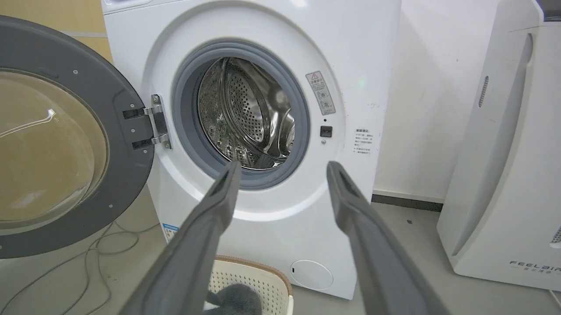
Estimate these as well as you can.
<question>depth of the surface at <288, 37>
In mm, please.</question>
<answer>approx. 373 mm</answer>
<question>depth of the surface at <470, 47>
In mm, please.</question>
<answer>approx. 661 mm</answer>
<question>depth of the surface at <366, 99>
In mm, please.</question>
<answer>approx. 356 mm</answer>
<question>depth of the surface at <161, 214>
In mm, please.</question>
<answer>approx. 666 mm</answer>
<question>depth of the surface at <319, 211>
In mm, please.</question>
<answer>approx. 473 mm</answer>
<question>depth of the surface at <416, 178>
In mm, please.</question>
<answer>approx. 869 mm</answer>
